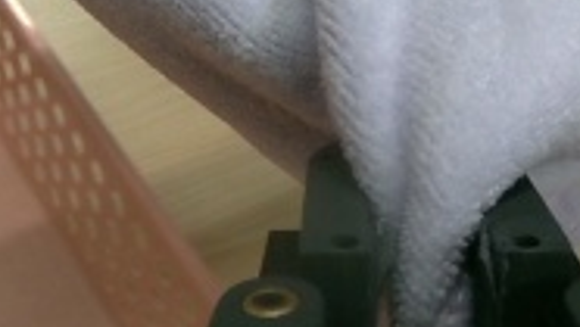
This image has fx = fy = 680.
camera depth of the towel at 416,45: 9.4 cm.
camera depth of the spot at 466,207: 9.0 cm.
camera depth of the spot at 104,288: 27.4 cm.
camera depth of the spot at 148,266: 23.1 cm.
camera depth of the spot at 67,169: 26.6 cm.
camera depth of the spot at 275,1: 10.0 cm.
